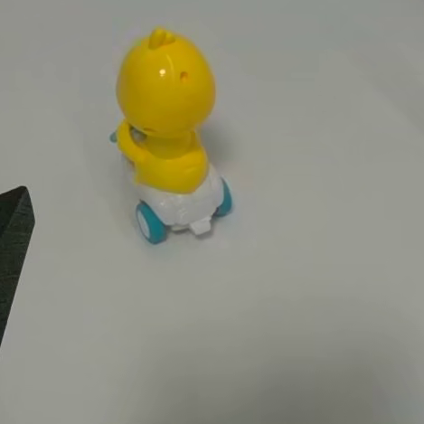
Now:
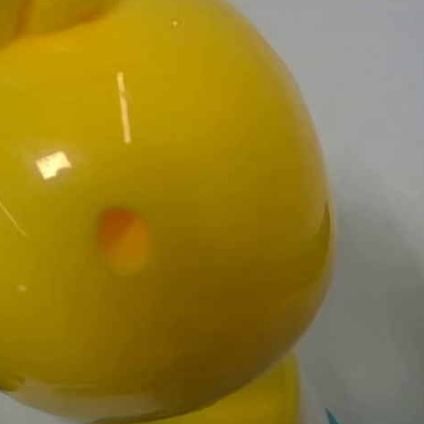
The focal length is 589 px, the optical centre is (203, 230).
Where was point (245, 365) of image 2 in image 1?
[204, 109]
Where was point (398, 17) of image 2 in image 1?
[221, 44]
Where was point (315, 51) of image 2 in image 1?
hidden
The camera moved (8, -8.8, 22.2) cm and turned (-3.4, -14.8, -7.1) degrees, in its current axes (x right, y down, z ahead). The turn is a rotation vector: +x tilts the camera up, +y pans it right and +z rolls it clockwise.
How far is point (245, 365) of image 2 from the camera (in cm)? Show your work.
Same point in image 1: (204, 109)
Lens distortion: small
Without the rotation = (204, 109) rotated by (3.4, 14.8, 7.1) degrees = (379, 77)
Shift in y = 77 - 365 = -288 px
Pixels from centre = 77 - 230 = -153 px
Depth = (focal length * move down - pixels from centre * move ahead) / shift = (589 * (-8.8) - (-153) * 22.2) / (-288) = (-5183.2 - (-3396.6)) / (-288) = -1786.6 / (-288) = 6.2 cm
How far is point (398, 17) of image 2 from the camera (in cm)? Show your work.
Same point in image 1: (221, 44)
Lens distortion: small
Without the rotation = (221, 44) rotated by (3.4, 14.8, 7.1) degrees = (407, 8)
Shift in x = 407 - 398 = 9 px, too small to triangulate
Depth by eye ≈ 24.2 cm
